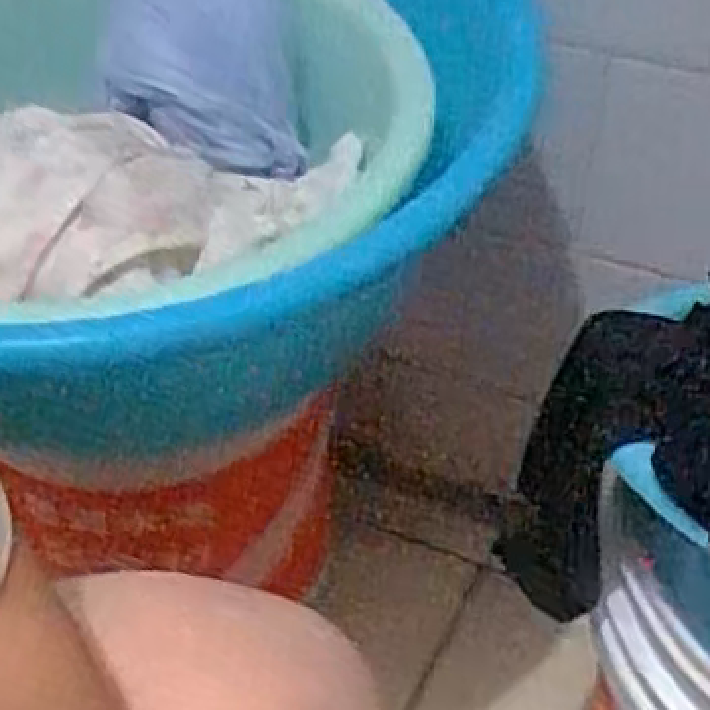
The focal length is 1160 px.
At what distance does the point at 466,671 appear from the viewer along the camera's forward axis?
91.3cm

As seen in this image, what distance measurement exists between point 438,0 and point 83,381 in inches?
12.76

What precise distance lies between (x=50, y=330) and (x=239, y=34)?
0.208 meters

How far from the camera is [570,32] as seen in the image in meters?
0.796

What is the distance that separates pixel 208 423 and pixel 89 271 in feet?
0.563

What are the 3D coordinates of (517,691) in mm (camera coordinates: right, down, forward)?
(126, 260, 890)

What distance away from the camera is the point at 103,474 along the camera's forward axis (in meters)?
0.740

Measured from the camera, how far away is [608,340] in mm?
582

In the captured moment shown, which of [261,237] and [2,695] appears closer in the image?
[2,695]

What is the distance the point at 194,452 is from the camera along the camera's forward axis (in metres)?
0.726

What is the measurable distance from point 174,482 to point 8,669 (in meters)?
0.423

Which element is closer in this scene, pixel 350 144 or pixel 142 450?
pixel 350 144

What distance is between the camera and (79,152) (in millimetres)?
621

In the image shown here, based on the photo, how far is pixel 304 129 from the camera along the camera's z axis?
68.0cm

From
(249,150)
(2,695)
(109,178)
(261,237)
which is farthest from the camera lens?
(249,150)

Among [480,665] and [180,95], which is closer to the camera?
[180,95]

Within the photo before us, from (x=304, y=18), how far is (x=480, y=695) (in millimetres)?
524

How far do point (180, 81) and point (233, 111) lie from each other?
0.123 feet

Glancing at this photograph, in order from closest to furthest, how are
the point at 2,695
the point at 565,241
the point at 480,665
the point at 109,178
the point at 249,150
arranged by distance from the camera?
the point at 2,695, the point at 109,178, the point at 249,150, the point at 565,241, the point at 480,665

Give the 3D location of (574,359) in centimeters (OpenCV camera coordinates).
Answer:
(11.1, 0.3, 59.3)

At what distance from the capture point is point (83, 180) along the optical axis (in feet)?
1.992

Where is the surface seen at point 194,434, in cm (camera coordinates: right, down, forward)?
(-10.1, 5.0, 72.1)

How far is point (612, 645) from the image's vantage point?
0.579 m
